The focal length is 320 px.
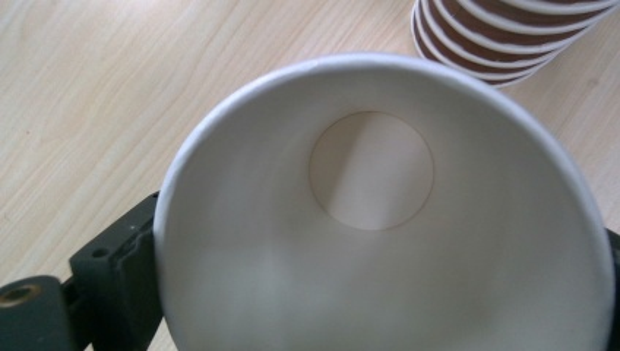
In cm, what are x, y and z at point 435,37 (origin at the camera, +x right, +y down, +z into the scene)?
(6.9, -7.7, 17.4)

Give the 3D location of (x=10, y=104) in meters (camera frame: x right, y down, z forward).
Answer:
(-0.203, -0.048, 0.214)

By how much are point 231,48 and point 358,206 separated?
13.4cm

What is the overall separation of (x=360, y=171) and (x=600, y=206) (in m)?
0.14

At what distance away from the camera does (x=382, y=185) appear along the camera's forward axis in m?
0.16

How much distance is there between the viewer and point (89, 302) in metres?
0.06

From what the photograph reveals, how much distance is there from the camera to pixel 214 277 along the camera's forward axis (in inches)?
3.21

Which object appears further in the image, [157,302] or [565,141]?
[565,141]

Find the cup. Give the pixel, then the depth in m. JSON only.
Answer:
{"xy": [380, 220], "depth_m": 0.162}

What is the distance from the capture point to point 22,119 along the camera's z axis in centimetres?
21.2

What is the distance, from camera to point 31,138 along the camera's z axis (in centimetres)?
20.9

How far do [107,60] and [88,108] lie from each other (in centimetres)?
3.6

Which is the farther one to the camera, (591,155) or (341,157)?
(591,155)

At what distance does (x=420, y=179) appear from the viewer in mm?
143

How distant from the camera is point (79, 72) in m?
0.21

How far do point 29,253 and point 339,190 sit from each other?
0.20 meters

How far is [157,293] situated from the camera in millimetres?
68

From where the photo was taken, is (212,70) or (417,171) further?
(212,70)
